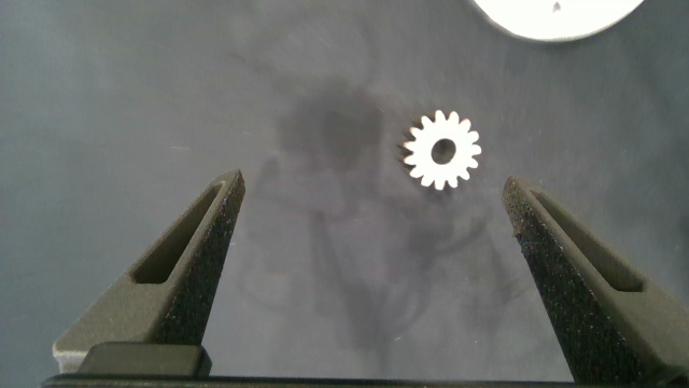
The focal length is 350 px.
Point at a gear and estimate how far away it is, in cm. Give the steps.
Pixel: (441, 129)
Edge pixels: (442, 112), (442, 189)
Size in the image = 189 − 112 = 77 px
True size ≈ 4.3 cm
Depth = focal length × true size / size in the image = 350 × 4.3 / 77 = 19.5 cm
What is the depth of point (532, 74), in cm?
21.2
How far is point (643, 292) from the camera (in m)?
0.078
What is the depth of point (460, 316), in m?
0.246
